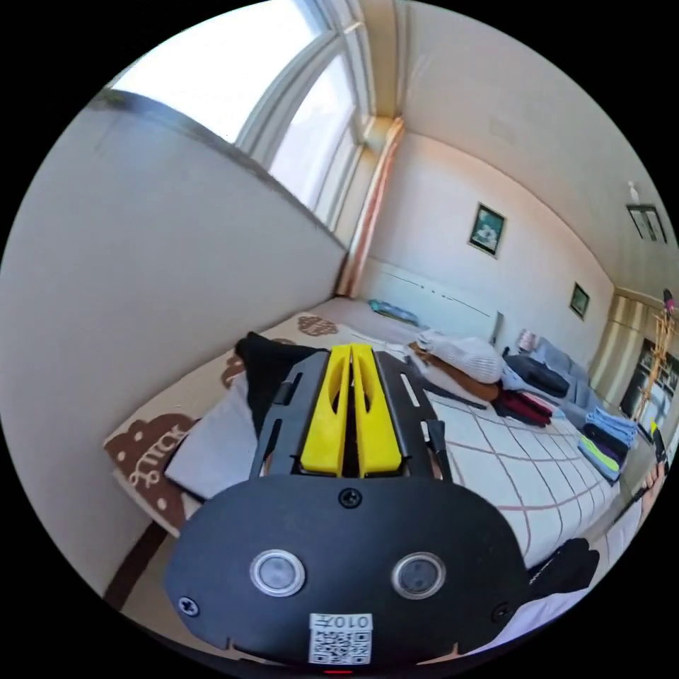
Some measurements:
The distance between the lens and point x=441, y=341 is 92 cm.
In the comparison between point x=368, y=282 and point x=486, y=395, the closer to the camera is point x=486, y=395.
Relative to the camera, point x=421, y=260 is deeper than point x=331, y=341 by 145 cm.
In this image, the depth of point x=368, y=213 is roughly 227 cm.
